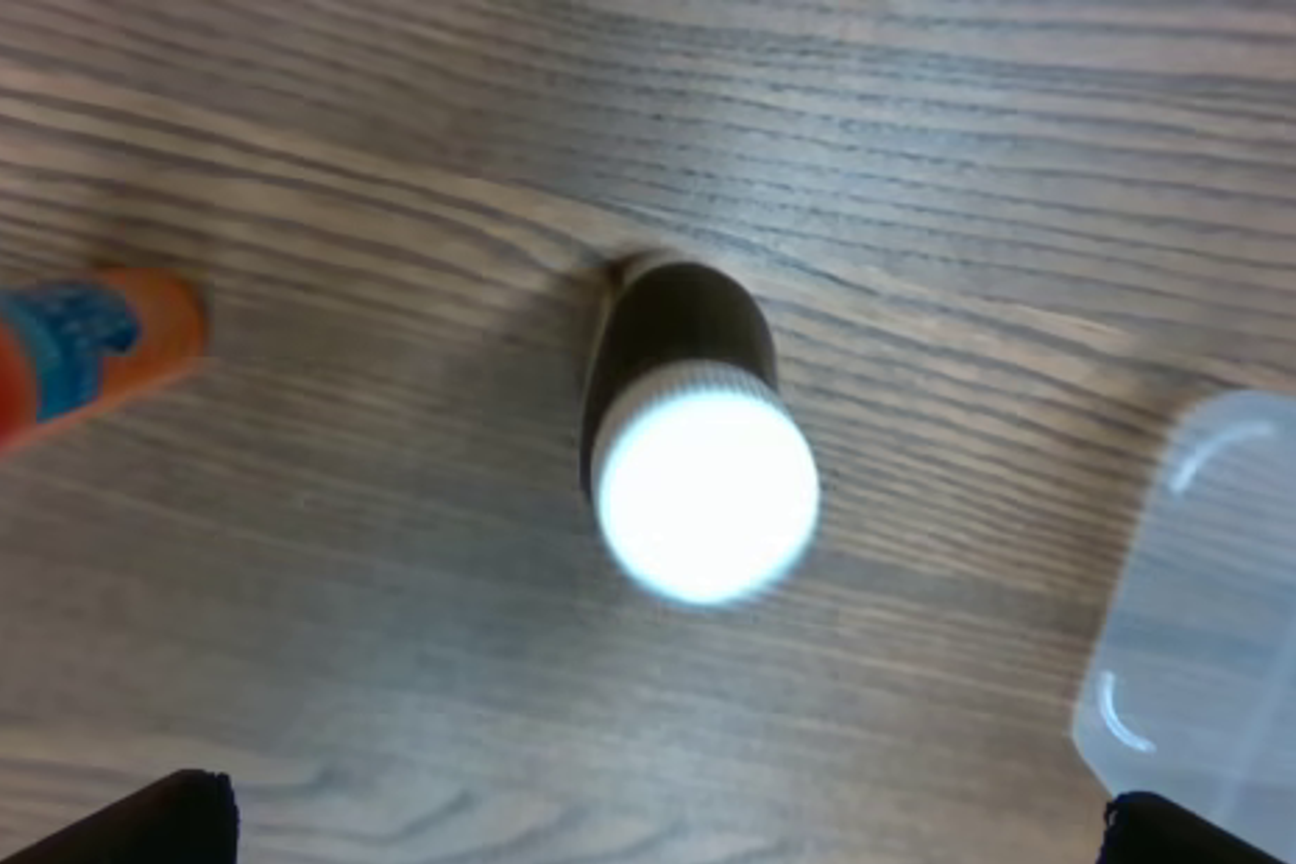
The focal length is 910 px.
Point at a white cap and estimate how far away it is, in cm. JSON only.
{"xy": [706, 491], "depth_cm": 11.6}
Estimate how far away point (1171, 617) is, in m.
0.253
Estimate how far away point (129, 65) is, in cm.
19.4
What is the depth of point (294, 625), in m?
0.236
